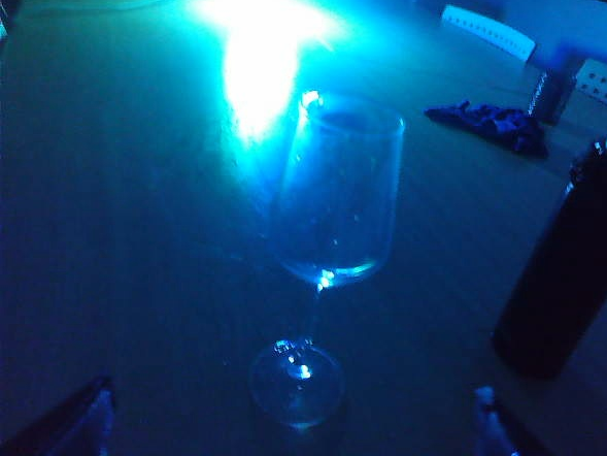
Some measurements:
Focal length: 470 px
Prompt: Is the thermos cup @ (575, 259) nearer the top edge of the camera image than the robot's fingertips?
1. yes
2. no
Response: 1.

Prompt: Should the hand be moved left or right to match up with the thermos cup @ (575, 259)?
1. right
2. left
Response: 1.

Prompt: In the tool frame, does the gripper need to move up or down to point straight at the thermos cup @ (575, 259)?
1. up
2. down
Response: 2.

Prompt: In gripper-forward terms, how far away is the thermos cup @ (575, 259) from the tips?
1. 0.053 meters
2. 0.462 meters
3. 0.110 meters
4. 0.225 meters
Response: 4.

